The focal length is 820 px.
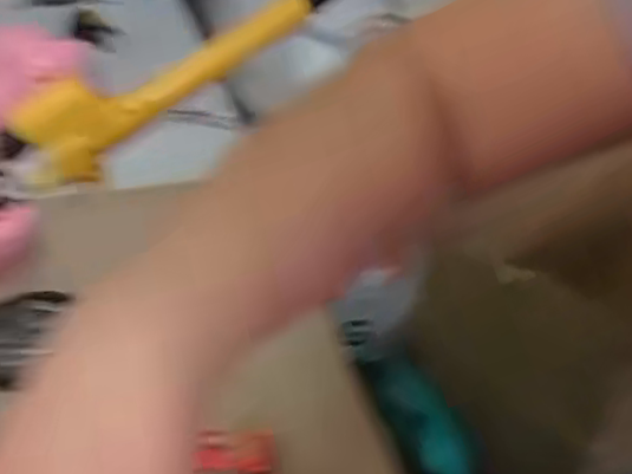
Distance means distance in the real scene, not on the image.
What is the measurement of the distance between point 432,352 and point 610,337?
0.17 m

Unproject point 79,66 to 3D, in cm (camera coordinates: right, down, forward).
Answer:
(-20.5, -14.7, 68.5)

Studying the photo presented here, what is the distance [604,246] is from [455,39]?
604mm

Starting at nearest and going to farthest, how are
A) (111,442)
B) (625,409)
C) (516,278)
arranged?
(111,442), (625,409), (516,278)

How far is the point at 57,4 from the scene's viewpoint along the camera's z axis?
0.84 metres

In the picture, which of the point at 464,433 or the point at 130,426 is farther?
the point at 464,433

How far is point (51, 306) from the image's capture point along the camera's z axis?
17.32 inches

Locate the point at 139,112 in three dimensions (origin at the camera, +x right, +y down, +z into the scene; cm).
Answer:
(-8.1, -5.7, 36.7)

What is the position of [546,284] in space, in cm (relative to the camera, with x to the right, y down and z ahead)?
(23.0, 4.6, 88.1)

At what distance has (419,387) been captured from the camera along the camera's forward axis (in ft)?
2.79

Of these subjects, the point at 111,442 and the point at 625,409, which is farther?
the point at 625,409

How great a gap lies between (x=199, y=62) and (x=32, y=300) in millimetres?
170

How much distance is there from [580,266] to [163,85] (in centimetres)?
62.1

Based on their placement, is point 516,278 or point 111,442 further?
point 516,278

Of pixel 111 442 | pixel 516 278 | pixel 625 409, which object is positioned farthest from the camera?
pixel 516 278

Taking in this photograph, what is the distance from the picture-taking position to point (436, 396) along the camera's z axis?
0.85 meters

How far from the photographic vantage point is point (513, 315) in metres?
0.89

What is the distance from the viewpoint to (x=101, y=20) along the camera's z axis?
2.559ft

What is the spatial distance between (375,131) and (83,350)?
16.6 centimetres

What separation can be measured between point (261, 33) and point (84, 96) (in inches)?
3.37

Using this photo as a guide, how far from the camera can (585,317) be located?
88.6cm

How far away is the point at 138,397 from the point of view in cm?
20.3

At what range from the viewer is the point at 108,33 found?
76.9 centimetres
